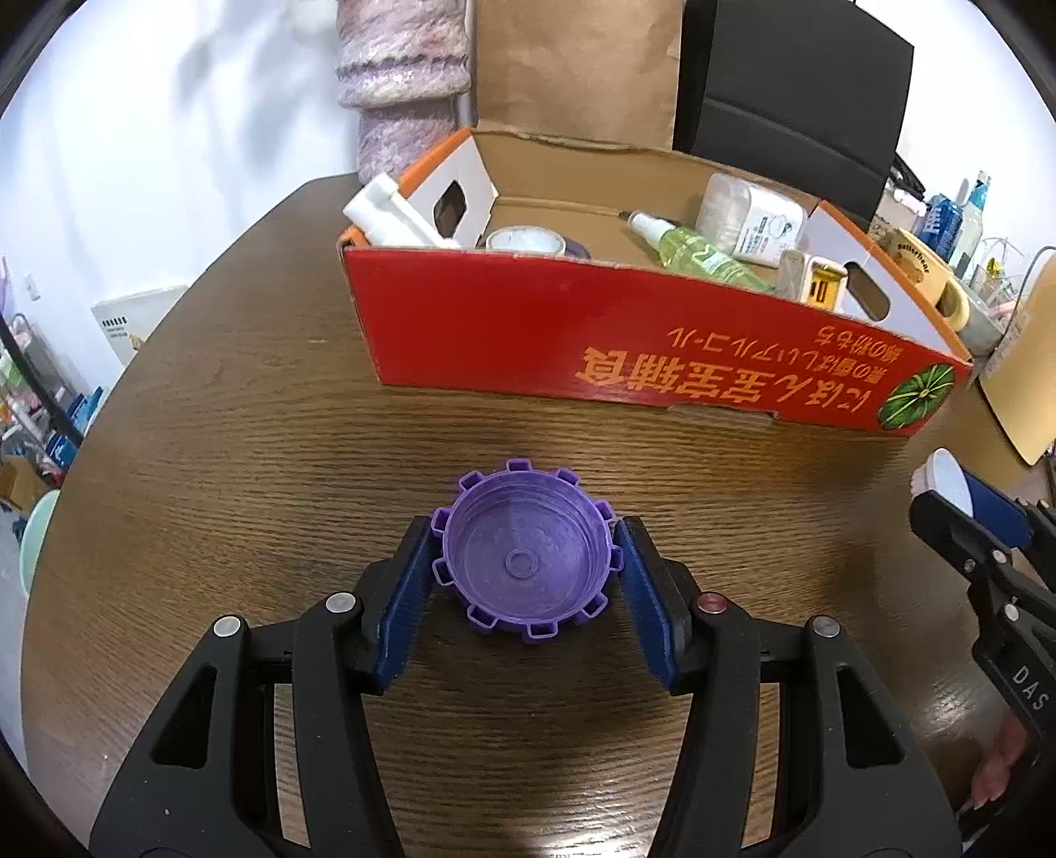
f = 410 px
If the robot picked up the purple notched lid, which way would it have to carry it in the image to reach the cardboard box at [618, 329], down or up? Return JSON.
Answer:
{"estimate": "up"}
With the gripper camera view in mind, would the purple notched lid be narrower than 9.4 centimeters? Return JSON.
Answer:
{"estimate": true}
